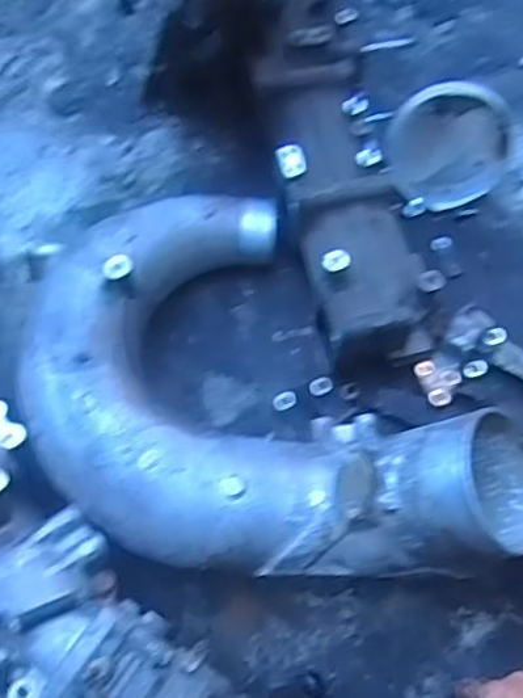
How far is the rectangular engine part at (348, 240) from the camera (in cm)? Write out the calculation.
Edge pixels: (305, 84), (394, 361)
True size: about 33.6 cm
Apparent size = sqrt((394 - 305)^2 + (361 - 84)^2) = 291 px
Focal length: about 750 px
Distance = focal length * true size / apparent size = 750 * 33.6 / 291 = 86.6 cm
